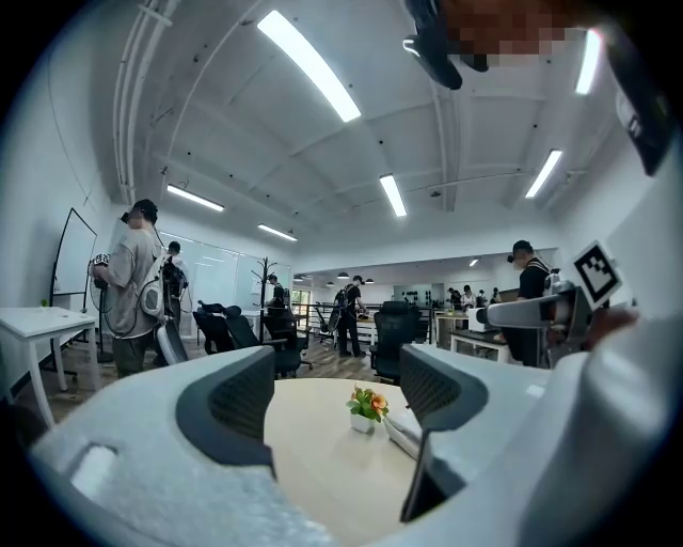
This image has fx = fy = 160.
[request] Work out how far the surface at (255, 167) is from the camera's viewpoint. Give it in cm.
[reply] 276.9 cm
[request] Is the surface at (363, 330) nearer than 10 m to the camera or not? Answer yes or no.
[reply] yes
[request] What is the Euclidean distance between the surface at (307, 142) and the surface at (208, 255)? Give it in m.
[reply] 3.533 m
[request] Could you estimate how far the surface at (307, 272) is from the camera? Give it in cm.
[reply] 556.2 cm
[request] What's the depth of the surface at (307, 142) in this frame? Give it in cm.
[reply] 227.1 cm
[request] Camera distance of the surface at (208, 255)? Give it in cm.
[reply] 342.3 cm
